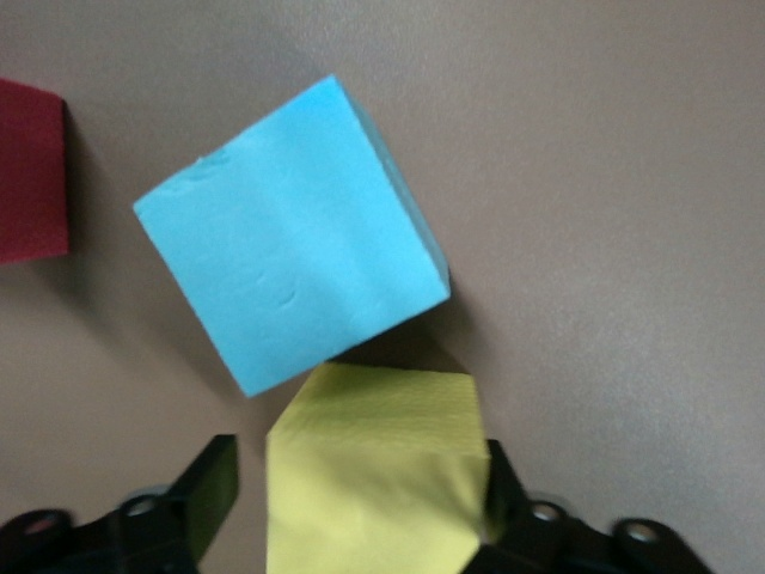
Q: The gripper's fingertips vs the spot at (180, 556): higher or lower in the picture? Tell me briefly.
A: The gripper's fingertips are higher in the picture.
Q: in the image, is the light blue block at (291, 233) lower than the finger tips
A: No.
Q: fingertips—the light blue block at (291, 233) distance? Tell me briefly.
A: Around 9.4cm to the light blue block at (291, 233).
